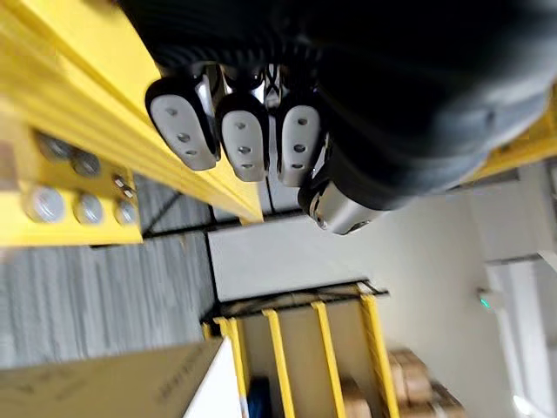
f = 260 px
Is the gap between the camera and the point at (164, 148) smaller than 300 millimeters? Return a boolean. True
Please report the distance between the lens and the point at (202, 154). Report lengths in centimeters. 10.2 centimeters
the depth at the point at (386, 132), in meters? 0.063 meters
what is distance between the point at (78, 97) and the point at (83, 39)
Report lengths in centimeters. 3.6 centimeters
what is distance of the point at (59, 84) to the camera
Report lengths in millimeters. 138 millimeters
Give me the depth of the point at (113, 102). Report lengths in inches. 6.5 inches
